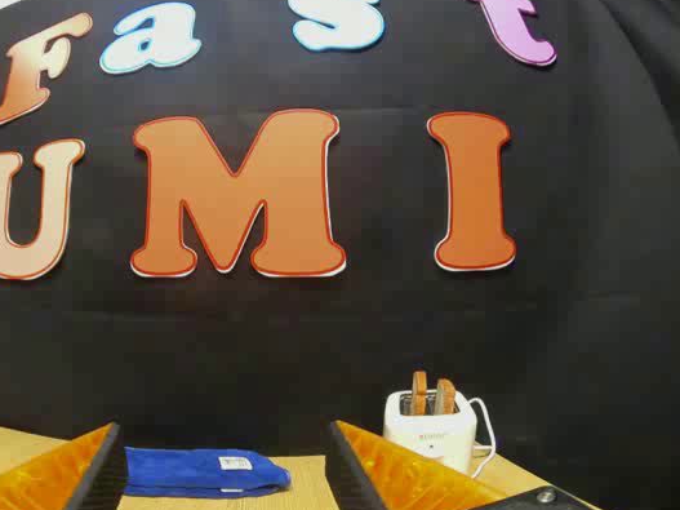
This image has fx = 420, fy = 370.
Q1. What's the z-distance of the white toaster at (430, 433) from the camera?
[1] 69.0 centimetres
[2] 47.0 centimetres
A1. 2

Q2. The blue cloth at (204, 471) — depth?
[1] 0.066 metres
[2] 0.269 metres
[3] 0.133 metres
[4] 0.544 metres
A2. 4

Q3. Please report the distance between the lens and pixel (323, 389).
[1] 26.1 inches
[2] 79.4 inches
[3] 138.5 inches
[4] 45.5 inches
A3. 1

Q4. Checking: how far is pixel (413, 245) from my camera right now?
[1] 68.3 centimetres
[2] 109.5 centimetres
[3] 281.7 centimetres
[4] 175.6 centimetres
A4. 1

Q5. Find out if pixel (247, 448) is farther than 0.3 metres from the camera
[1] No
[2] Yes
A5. 2

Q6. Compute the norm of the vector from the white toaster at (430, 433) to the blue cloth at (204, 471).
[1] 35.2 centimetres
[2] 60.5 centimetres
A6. 1

